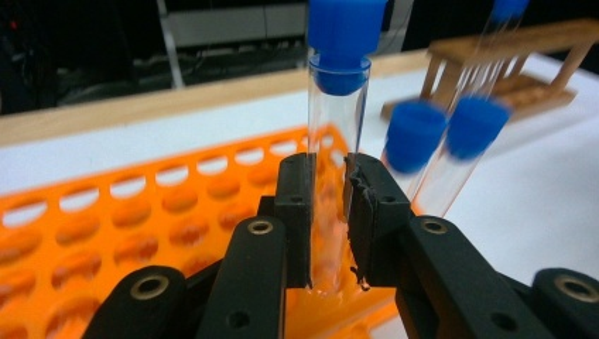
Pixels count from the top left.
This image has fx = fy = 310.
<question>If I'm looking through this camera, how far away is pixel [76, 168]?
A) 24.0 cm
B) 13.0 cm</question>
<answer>A) 24.0 cm</answer>
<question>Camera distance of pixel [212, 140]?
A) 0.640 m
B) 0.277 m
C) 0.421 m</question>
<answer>B) 0.277 m</answer>
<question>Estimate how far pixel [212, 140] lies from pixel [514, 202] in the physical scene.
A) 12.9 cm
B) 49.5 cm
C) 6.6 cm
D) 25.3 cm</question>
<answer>D) 25.3 cm</answer>
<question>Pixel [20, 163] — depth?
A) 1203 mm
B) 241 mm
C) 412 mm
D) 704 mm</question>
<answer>B) 241 mm</answer>
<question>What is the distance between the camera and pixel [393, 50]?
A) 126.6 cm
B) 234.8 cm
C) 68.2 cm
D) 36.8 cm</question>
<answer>B) 234.8 cm</answer>
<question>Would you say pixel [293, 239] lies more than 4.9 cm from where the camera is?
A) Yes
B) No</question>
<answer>A) Yes</answer>
